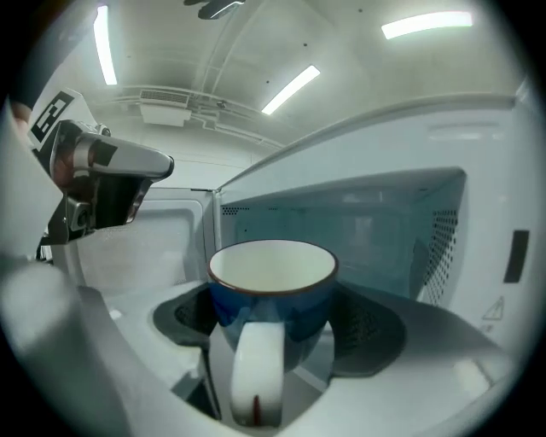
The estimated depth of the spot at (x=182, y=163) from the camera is 2451 mm.
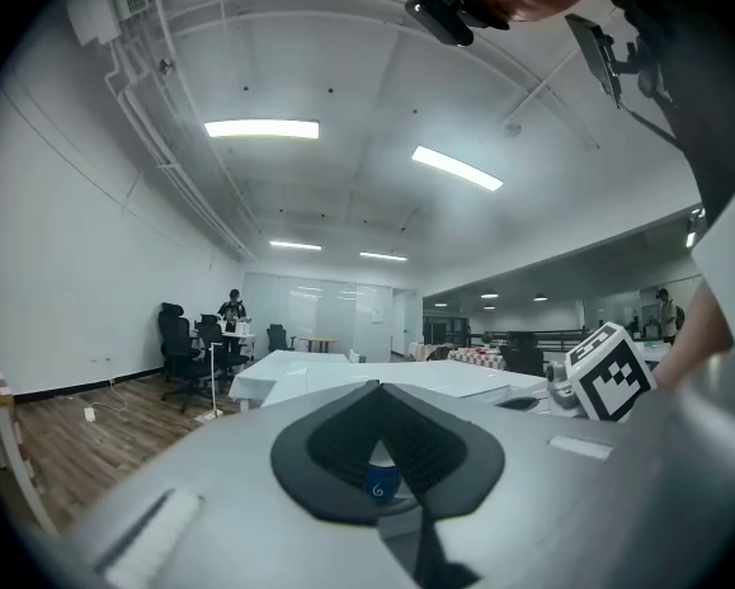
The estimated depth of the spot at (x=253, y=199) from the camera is 4251 mm.
